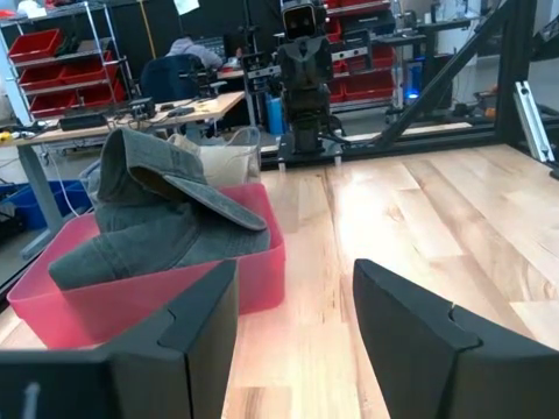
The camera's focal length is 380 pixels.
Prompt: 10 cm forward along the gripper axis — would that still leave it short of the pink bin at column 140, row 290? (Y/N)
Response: Y

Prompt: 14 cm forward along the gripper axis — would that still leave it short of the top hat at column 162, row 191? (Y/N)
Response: Y

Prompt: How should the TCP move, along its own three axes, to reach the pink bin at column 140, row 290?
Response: left by 12.4 cm, down by 12.8 cm, forward by 20.2 cm

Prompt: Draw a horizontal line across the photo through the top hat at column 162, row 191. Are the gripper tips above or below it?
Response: below

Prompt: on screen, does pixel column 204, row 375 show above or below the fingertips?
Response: below

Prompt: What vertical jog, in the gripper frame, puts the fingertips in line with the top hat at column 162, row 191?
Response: down by 5.3 cm

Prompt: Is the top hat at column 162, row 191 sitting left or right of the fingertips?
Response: left

